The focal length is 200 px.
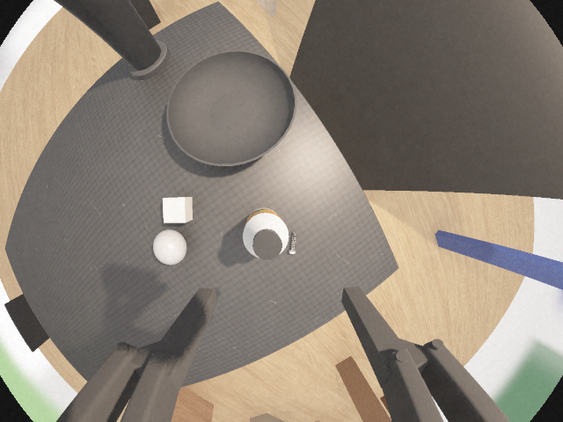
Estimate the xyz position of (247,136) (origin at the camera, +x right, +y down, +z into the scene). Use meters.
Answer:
(-0.054, -0.119, 0.308)

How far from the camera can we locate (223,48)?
288mm

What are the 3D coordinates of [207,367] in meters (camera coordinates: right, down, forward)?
(-0.170, 0.360, 0.345)

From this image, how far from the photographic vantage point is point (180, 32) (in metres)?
0.27

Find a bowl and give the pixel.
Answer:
[231,108]

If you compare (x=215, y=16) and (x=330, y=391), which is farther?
(x=330, y=391)

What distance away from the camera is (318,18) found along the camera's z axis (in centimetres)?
46.0

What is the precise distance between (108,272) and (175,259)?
0.690ft

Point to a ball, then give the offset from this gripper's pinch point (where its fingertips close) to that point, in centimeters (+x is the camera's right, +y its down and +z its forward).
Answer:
(170,247), offset (-16.2, 1.1, 17.1)

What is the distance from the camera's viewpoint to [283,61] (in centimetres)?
106.2

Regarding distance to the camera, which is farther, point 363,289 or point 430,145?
point 430,145

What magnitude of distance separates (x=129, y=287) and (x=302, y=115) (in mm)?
466

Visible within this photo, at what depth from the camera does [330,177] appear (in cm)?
33.5

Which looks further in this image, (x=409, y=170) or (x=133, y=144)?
(x=409, y=170)

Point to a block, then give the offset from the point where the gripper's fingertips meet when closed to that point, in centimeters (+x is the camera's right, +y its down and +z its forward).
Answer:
(177, 209), offset (-15.4, -4.4, 18.2)

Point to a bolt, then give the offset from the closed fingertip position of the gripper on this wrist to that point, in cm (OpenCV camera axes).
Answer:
(293,243), offset (2.1, 1.2, 23.8)

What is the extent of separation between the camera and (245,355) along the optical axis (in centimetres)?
35.2

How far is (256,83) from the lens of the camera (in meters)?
0.29

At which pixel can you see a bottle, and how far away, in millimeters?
(266, 237), 200 millimeters

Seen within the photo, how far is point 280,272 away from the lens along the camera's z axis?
34.1 centimetres

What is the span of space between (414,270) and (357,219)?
1.42 m

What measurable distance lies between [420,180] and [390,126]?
0.22 meters
